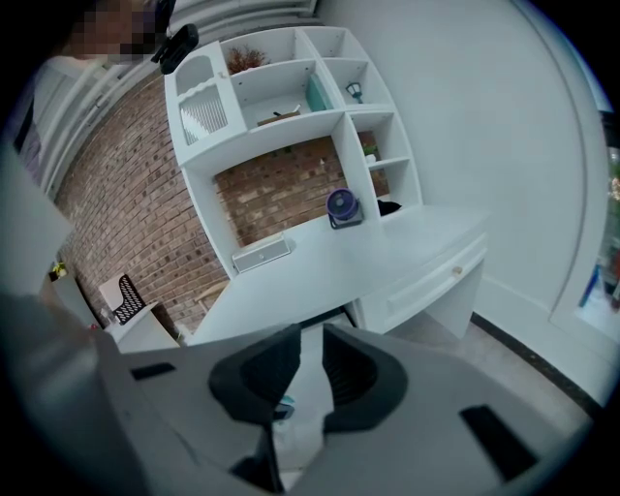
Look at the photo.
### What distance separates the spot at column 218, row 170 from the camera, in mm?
617 mm or so.

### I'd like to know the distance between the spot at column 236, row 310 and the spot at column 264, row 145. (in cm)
I get 69.0 cm.

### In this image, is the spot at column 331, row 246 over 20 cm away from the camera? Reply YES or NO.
YES.

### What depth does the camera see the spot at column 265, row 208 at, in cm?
80.2 cm from the camera.

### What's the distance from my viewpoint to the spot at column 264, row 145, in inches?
Somewhere near 23.3 in.

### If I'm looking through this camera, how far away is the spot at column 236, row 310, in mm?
Looks like 335 mm.

